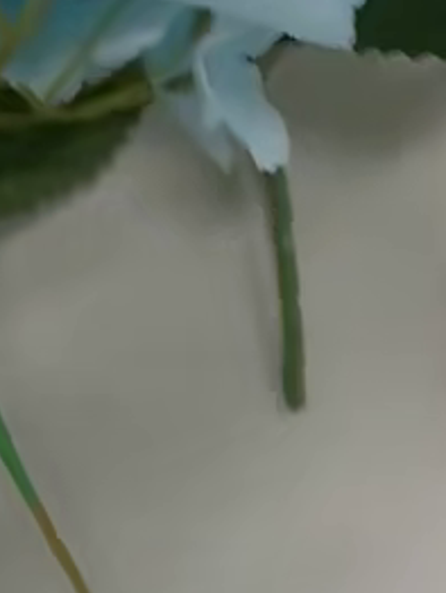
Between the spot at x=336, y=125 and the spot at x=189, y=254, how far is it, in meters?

about 0.061 m

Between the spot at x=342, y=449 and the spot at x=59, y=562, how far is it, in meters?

about 0.093 m

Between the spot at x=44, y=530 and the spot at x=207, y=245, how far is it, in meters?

about 0.081 m

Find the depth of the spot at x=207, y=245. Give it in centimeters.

about 23.5 cm

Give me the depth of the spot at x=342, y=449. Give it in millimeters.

about 273 mm

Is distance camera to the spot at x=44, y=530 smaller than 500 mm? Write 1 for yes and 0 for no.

1

